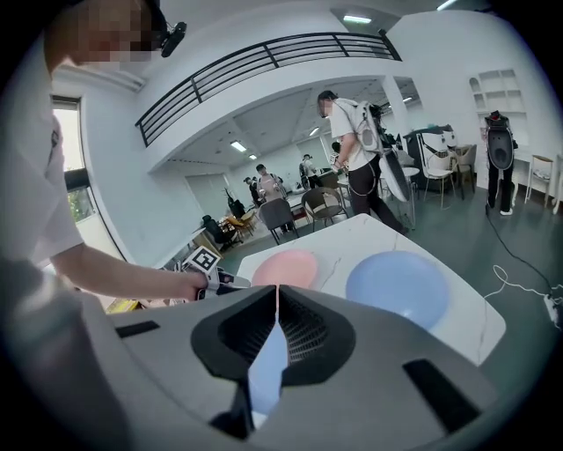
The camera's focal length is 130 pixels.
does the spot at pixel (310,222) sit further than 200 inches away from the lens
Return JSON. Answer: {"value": false}
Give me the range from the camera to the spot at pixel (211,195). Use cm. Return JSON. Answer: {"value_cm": 460.4}
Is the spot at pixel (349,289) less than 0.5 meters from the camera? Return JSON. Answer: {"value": true}
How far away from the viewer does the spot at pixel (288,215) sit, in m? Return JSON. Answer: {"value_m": 1.818}
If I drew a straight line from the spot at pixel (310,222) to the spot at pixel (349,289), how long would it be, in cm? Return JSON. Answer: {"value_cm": 261.7}
